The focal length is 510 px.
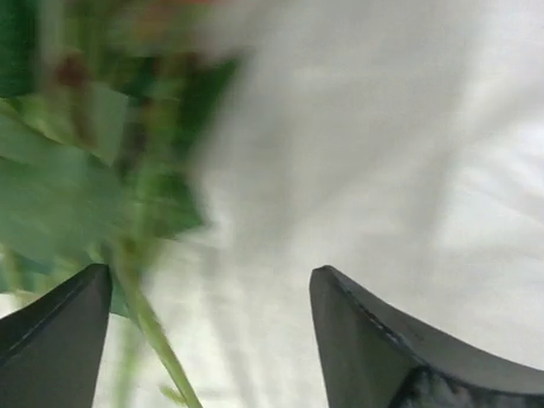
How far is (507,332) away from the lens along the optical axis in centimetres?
21.4

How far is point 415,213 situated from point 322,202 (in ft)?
0.12

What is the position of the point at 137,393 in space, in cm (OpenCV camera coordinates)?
(-6.6, 9.3, 24.3)

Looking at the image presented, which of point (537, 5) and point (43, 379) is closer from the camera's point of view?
point (43, 379)

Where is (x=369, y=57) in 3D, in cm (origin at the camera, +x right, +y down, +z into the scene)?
(3.7, -5.7, 20.4)

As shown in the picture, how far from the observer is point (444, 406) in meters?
0.07

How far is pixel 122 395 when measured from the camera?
9.62 inches

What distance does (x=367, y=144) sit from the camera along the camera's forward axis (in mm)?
210

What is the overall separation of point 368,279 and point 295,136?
0.07 metres

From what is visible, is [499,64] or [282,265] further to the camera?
[282,265]

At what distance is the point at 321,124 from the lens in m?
0.21

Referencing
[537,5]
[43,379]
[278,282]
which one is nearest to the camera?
[43,379]

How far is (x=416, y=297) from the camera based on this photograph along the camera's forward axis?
0.22 metres

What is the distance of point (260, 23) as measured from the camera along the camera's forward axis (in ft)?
0.68

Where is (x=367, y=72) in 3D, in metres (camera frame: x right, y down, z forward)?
(0.036, -0.051, 0.206)

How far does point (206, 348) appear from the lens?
23.4cm

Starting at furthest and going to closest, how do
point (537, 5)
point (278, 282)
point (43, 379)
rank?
point (278, 282)
point (537, 5)
point (43, 379)

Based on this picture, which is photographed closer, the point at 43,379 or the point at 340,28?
the point at 43,379

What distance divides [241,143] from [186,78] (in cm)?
3.5

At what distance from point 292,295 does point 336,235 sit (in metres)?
0.03

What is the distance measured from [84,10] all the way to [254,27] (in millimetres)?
78

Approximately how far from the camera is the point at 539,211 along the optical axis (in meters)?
0.21

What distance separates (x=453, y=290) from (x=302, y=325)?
63mm
